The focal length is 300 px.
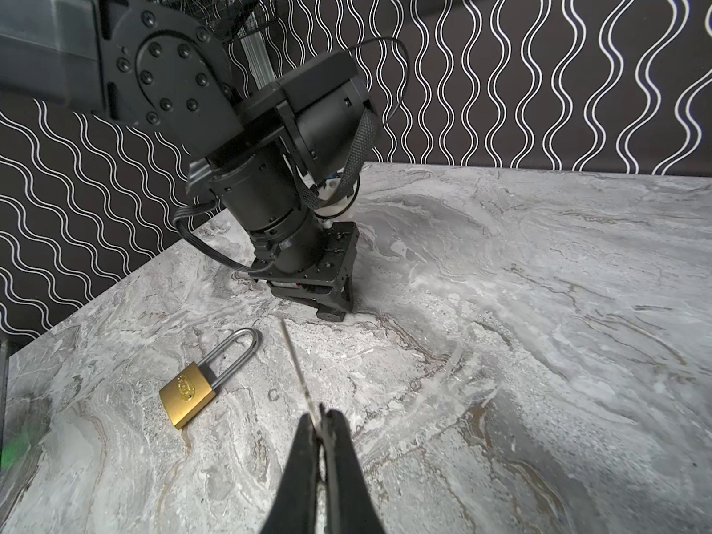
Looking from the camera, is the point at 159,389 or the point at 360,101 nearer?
the point at 360,101

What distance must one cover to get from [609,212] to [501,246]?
0.394 ft

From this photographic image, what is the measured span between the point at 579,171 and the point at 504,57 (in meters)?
0.19

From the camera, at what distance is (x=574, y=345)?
26.8 centimetres

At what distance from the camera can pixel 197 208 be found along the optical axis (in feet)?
0.71

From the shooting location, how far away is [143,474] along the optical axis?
25.7cm

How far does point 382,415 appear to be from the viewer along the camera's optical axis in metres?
0.26

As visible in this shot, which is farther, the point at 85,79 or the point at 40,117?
the point at 40,117

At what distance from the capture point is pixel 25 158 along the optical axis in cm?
44.0

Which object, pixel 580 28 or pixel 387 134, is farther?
pixel 387 134

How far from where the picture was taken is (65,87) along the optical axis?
0.13 m

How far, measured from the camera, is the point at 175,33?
137mm

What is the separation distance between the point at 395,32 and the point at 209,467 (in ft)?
2.10

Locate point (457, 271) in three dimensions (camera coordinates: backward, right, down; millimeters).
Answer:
(-358, 113, 4)

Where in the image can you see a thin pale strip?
(293, 355)

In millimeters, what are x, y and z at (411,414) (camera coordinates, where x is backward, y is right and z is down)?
(-253, 43, 112)

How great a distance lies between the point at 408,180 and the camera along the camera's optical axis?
1.805ft

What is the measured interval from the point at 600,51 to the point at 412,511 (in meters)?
0.51
